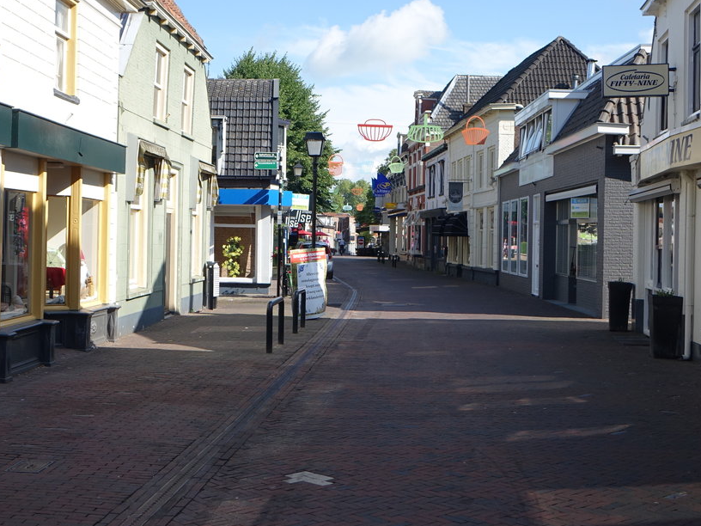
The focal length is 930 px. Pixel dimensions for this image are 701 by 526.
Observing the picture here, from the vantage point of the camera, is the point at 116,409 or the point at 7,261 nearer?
the point at 116,409

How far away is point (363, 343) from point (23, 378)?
21.8ft

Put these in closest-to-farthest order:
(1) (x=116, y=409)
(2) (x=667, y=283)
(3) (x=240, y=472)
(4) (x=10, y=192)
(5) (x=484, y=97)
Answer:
1. (3) (x=240, y=472)
2. (1) (x=116, y=409)
3. (4) (x=10, y=192)
4. (2) (x=667, y=283)
5. (5) (x=484, y=97)

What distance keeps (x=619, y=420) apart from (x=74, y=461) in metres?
5.25

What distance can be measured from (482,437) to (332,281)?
30.9m

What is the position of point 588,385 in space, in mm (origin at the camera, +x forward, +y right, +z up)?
(11660, 2940, -1506)

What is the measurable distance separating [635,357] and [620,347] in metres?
1.29

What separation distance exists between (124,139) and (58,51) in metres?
2.95

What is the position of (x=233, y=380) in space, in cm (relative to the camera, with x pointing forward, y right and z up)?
(1158, -145, -145)

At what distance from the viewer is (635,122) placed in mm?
21870

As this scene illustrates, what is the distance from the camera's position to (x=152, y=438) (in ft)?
26.9

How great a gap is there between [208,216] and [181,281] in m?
3.63

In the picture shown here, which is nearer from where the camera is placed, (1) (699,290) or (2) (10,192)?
(2) (10,192)

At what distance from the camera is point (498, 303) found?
87.2 feet

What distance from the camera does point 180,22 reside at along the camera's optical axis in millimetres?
19570

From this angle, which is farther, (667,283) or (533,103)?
(533,103)

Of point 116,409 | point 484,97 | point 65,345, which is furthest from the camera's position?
point 484,97

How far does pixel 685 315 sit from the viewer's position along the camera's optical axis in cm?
1439

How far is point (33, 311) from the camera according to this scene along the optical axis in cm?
1257

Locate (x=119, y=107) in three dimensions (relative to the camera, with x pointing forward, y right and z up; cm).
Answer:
(1586, -397, 267)

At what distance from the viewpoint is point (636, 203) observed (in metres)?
18.5

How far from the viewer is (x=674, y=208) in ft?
52.3

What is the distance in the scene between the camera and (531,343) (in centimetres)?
1634
